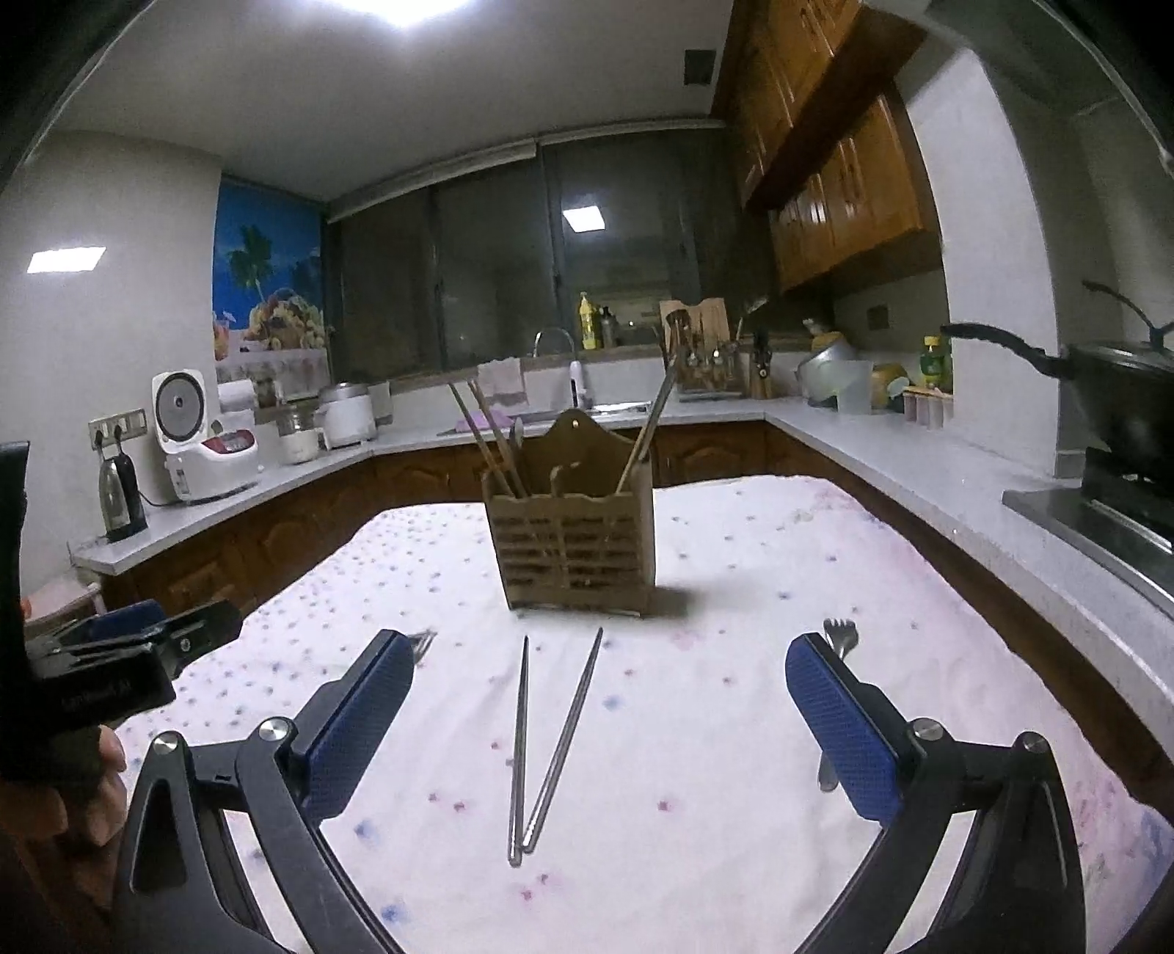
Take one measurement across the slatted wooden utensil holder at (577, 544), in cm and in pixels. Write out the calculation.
Physical size ≈ 18.8 cm
Opposite edges: (564, 412), (572, 608)
Size in the image = √((572 − 564)² + (608 − 412)²) = 196 px
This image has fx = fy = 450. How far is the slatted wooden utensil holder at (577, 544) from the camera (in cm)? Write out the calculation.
Depth = focal length × physical size ÷ size in the image = 450 × 18.8 ÷ 196 = 43.2 cm
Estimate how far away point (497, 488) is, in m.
0.423
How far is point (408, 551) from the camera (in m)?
0.610
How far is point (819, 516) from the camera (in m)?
0.555
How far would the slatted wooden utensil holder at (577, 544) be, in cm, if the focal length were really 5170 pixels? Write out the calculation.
Depth = focal length × physical size ÷ size in the image = 5170 × 18.8 ÷ 196 = 495.9 cm
